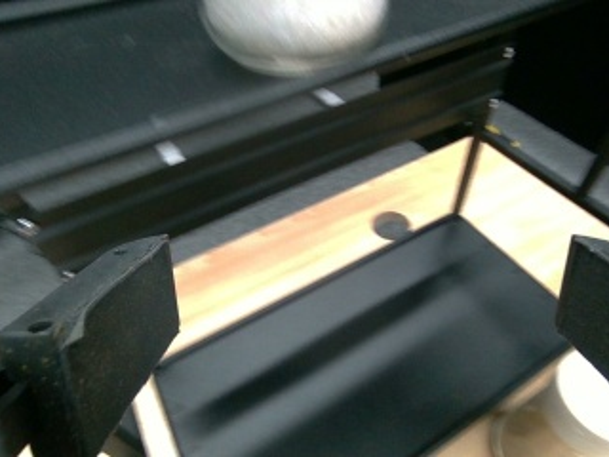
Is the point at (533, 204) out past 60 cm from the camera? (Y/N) N
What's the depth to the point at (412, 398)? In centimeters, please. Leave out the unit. 34.5
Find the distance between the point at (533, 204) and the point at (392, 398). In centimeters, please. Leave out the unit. 31.1
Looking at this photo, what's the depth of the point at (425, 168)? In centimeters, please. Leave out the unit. 56.6
